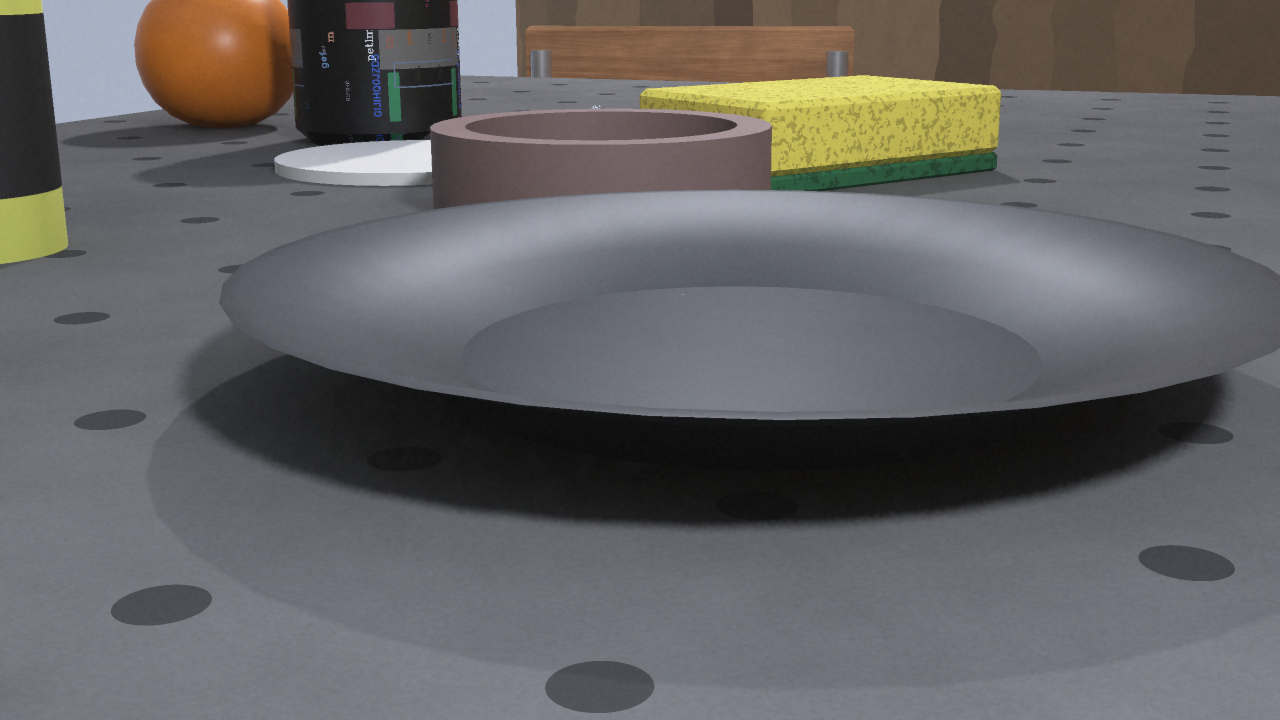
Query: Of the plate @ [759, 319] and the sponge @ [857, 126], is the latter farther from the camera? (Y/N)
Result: Y
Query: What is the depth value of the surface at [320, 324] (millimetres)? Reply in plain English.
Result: From the lens, the surface at [320, 324] is about 222 mm away.
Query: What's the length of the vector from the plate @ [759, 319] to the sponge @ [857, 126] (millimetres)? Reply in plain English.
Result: The estimated distance from the sponge @ [857, 126] to the plate @ [759, 319] is 196 mm.
